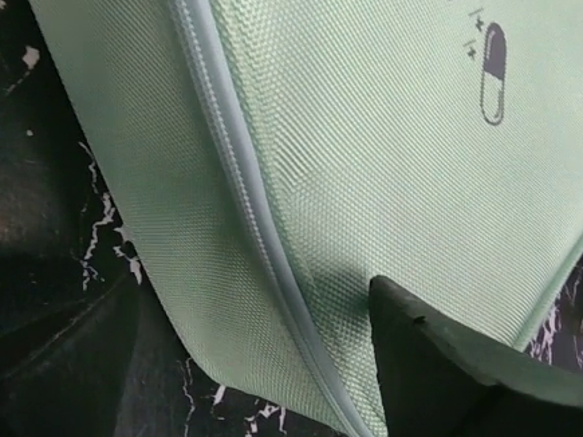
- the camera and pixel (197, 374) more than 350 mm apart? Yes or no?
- no
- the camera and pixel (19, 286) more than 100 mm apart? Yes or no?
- yes
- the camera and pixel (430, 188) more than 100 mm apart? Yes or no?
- yes
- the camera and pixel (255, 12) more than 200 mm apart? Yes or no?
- no
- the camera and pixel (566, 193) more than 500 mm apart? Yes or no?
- no
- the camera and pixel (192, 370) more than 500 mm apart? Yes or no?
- no
